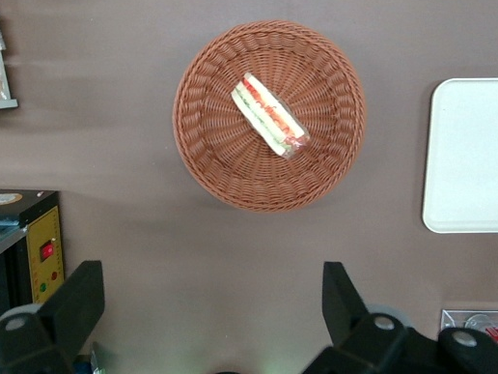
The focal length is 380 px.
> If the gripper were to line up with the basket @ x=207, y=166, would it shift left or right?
left
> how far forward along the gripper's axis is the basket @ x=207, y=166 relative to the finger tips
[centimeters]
44.3
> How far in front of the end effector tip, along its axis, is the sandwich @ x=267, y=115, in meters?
0.376
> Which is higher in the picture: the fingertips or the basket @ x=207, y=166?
the basket @ x=207, y=166
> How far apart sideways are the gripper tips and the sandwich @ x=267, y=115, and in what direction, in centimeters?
4.8 to the right
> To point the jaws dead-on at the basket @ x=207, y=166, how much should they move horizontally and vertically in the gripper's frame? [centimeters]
4.5 to the left, 5.3 down
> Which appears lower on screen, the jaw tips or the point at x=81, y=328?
the point at x=81, y=328
